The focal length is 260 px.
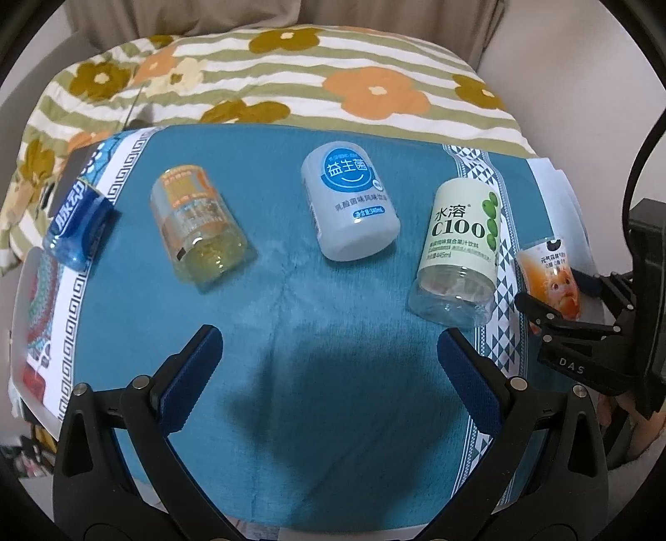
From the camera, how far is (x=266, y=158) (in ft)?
0.807

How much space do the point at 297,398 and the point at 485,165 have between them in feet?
1.082

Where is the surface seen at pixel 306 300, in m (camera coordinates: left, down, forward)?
(0.019, 0.034, 0.195)

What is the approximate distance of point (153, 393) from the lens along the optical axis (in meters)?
0.057

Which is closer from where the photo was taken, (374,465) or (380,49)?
(374,465)

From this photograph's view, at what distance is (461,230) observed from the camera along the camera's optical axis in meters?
0.160

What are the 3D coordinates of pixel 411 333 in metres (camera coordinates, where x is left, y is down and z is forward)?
(-0.063, 0.061, 0.189)

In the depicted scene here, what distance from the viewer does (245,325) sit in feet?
0.605

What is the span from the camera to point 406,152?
262mm

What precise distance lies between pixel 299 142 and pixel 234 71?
63.6 cm

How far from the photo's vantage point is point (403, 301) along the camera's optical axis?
19.8 centimetres

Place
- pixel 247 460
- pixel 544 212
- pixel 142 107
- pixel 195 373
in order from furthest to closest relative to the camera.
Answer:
1. pixel 142 107
2. pixel 544 212
3. pixel 247 460
4. pixel 195 373

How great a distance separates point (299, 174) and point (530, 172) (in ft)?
1.064

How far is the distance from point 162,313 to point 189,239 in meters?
0.087

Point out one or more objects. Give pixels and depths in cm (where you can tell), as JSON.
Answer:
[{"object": "orange-yellow cup", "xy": [198, 225], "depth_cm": 15.1}, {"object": "blue cup", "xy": [77, 225]}, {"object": "orange cartoon-label cup", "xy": [550, 275], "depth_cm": 16.3}, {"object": "teal cloth", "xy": [333, 375], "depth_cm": 17.5}, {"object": "white cup", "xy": [350, 204], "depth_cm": 16.0}]

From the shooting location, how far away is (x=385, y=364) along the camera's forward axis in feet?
0.590

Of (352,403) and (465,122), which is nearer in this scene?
(352,403)

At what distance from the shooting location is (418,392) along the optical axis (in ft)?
0.564
